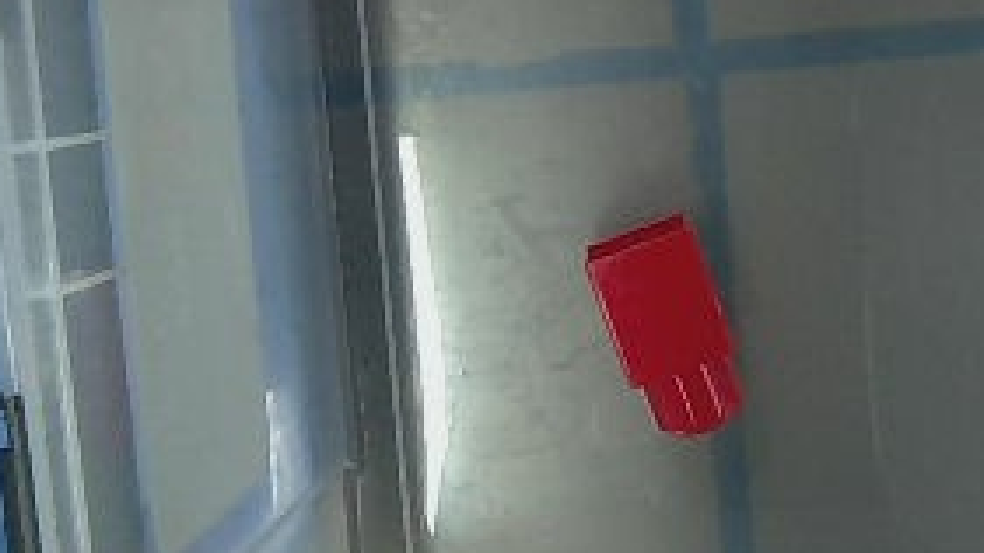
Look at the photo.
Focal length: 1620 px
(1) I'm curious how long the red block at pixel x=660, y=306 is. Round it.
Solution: 2 inches.
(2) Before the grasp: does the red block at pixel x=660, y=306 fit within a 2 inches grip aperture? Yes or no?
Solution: Yes.
